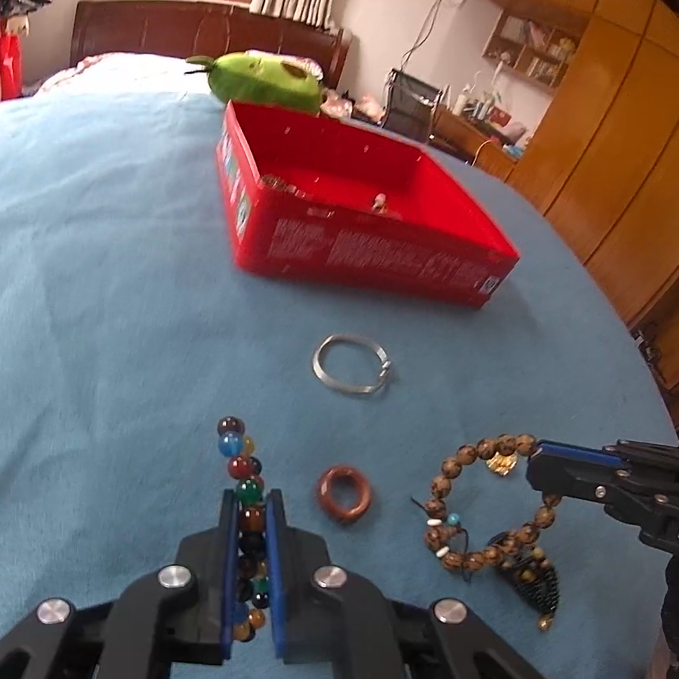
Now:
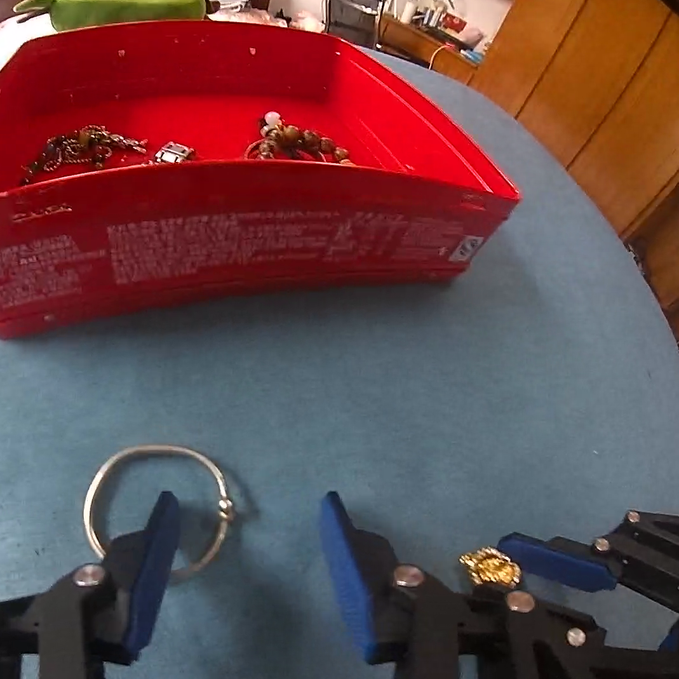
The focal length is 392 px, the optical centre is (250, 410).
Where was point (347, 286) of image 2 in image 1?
[425, 296]
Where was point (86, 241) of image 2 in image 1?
[328, 233]
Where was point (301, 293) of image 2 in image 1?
[403, 294]
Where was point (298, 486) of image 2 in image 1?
[410, 372]
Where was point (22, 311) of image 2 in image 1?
[277, 259]
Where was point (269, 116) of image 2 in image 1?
[378, 196]
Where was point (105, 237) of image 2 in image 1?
[336, 235]
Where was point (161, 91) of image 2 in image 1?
[304, 162]
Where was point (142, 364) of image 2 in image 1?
[333, 304]
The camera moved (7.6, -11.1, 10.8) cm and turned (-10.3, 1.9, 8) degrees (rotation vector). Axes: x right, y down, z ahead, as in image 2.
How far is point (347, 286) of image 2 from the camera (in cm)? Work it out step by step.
In image 1: (425, 296)
Lens distortion: too large to triangulate
Estimated depth ≈ 17.5 cm
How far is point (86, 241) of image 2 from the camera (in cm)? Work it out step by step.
In image 1: (328, 233)
Lens distortion: too large to triangulate
Estimated depth ≈ 10.6 cm
